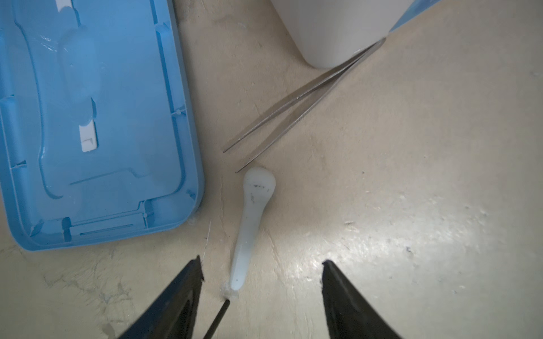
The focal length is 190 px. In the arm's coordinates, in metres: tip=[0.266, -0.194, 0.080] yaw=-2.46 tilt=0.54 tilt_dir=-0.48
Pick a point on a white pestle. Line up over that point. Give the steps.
White pestle: pixel (252, 219)
Spot straight below the gripper: (277, 231)
Offset right in the image ≈ -0.016 m
Offset up in the image ≈ 0.012 m
Image right, in the arm's axes = (cos(yaw), sin(yaw)) = (cos(-2.46), sin(-2.46)) = (-0.777, -0.630)
Image up, in the arm's axes = (-sin(yaw), cos(yaw)) = (0.630, -0.777)
Move = offset right · image right + offset up · image up = -0.016 · (-0.777, -0.630) + 0.012 · (0.630, -0.777) = (0.020, 0.001) m
New position = tip + move = (0.266, -0.194) + (0.020, 0.001) = (0.286, -0.193) m
Distance to move = √(0.020² + 0.001²) = 0.02002 m
Lined up already (within 0.02 m)? 0.02002 ≥ 0.02, so no
